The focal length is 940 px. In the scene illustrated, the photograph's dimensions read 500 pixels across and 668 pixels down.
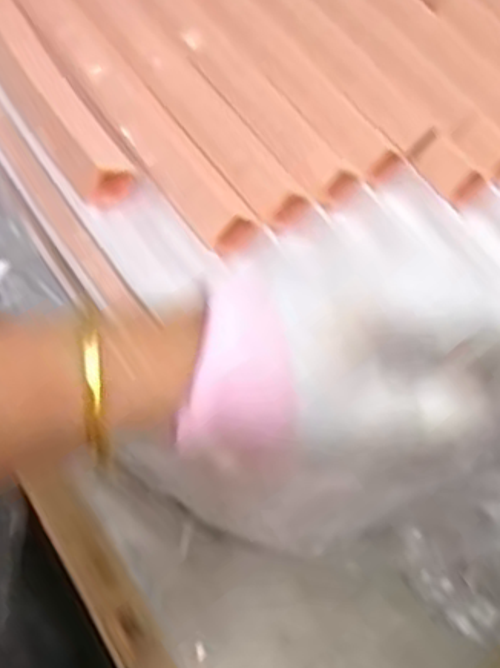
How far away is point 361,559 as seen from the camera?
45.2cm

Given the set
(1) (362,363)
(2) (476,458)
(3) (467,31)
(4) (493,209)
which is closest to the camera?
(1) (362,363)

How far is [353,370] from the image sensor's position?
0.31 metres

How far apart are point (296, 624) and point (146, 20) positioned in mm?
322

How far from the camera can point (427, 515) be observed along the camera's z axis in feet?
1.46

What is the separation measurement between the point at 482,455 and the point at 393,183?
0.14 m

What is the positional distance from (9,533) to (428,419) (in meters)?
0.44

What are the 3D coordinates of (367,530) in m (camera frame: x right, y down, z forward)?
(0.057, 0.095, 0.450)

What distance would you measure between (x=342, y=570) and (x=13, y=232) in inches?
9.79

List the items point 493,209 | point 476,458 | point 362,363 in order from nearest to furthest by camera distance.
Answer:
point 362,363 < point 476,458 < point 493,209

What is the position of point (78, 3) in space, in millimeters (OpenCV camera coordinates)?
(-90, -174, 501)

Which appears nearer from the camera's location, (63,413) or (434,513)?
(63,413)

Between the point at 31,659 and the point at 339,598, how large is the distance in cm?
47.2

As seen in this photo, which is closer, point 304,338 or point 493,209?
point 304,338

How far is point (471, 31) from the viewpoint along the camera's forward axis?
541 millimetres

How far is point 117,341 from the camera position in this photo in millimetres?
322

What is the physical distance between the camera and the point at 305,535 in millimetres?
452

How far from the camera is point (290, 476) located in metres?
0.40

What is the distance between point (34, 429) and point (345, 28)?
0.33 meters

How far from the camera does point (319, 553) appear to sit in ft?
1.49

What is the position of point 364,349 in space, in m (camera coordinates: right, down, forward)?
(0.038, 0.005, 0.312)

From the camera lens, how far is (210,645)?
43.8 cm

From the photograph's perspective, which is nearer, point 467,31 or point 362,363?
point 362,363
